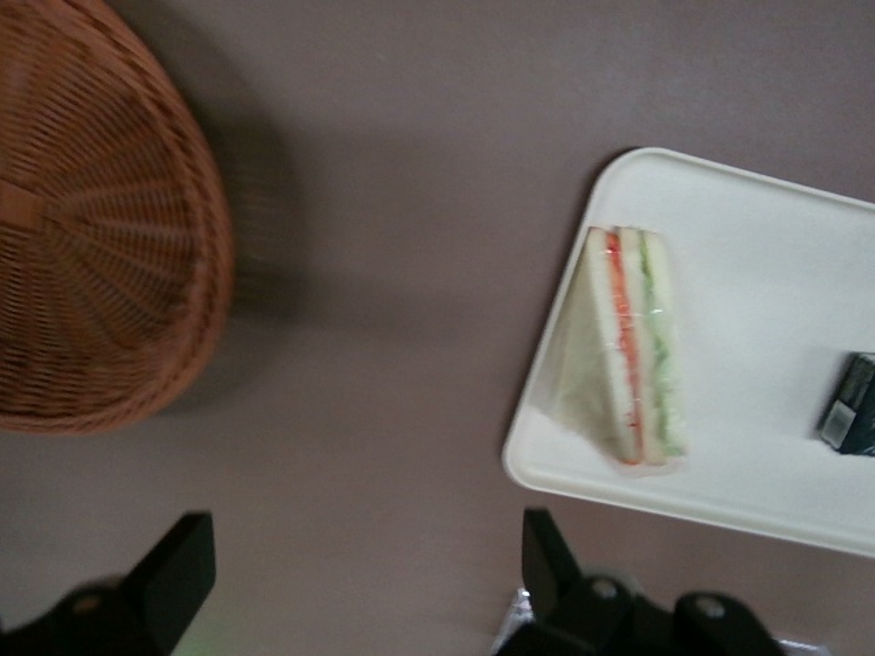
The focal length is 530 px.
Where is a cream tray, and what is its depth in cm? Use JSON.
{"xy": [766, 274], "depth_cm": 34.0}
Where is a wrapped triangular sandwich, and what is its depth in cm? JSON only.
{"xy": [630, 350], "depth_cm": 31.4}
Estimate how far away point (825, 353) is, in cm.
36.0
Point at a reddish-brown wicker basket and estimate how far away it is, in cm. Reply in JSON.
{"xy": [96, 231], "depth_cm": 34.1}
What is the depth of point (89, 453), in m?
0.43
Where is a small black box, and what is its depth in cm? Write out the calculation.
Location: (853, 406)
Edges: (845, 369), (845, 454)
Size in the image = 454 − 369 = 85 px
Physical size ≈ 5.9 cm
Depth = focal length × physical size / size in the image = 530 × 5.9 / 85 = 36.8 cm
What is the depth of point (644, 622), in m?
0.10
